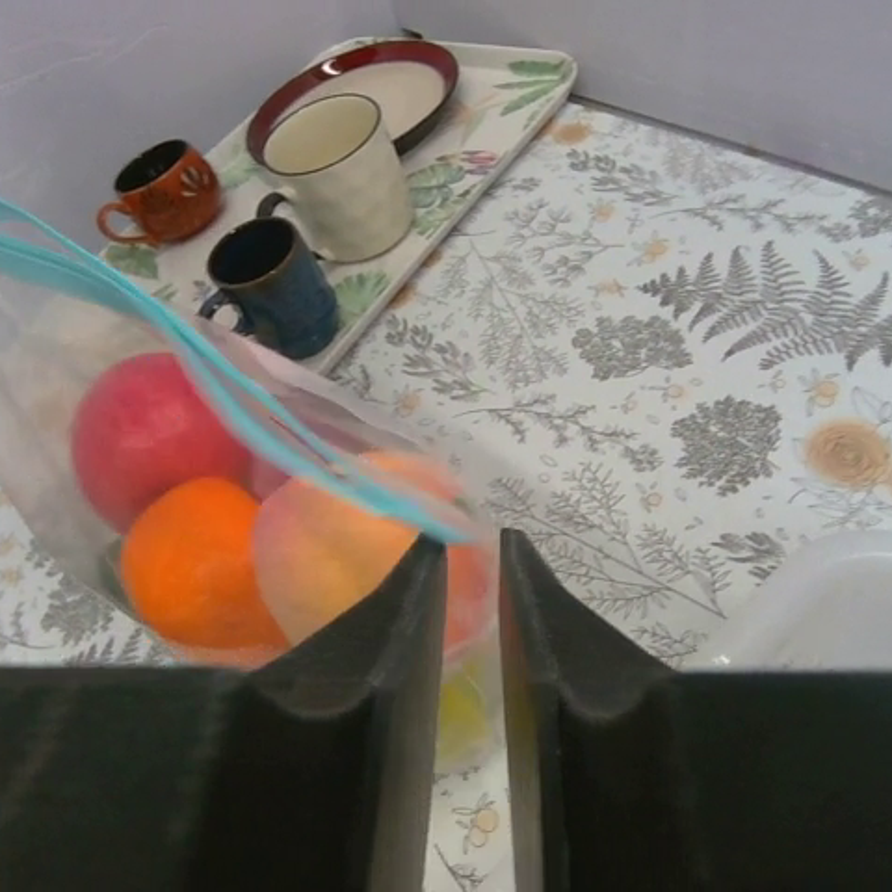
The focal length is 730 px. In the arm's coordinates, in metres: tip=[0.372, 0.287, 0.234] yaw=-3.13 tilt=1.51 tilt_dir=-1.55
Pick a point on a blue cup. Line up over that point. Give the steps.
Blue cup: pixel (274, 283)
Where the gripper would land: (605, 786)
Gap right in the picture ~ -0.164 m
Gap up in the picture ~ 0.279 m
Picture right, in the arm's axes = (cos(yaw), sin(yaw)) = (cos(-3.13), sin(-3.13)) = (-1.000, -0.012)
Picture up, in the arm's axes = (-sin(yaw), cos(yaw)) = (0.012, -1.000)
Move = gap right * picture right + gap up * picture up = -0.164 * (-1.000, -0.012) + 0.279 * (0.012, -1.000) = (0.167, -0.277) m
Goal = tip + move = (0.372, 0.287) + (0.167, -0.277) = (0.539, 0.010) m
Length of the move = sqrt(0.167**2 + (-0.277)**2) = 0.323 m
Lined up to begin with (within 0.02 m)? 0.323 >= 0.02, so no
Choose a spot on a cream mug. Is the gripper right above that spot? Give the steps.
Cream mug: pixel (339, 171)
Where the gripper would land: (605, 786)
Gap right in the picture ~ -0.126 m
Gap up in the picture ~ 0.365 m
Picture right, in the arm's axes = (cos(yaw), sin(yaw)) = (cos(-3.13), sin(-3.13)) = (-1.000, -0.012)
Picture up, in the arm's axes = (-sin(yaw), cos(yaw)) = (0.012, -1.000)
Move = gap right * picture right + gap up * picture up = -0.126 * (-1.000, -0.012) + 0.365 * (0.012, -1.000) = (0.130, -0.363) m
Goal = tip + move = (0.372, 0.287) + (0.130, -0.363) = (0.502, -0.076) m
Length of the move = sqrt(0.130**2 + (-0.363)**2) = 0.386 m
Lined up (within 0.02 m)? 0.386 >= 0.02, so no
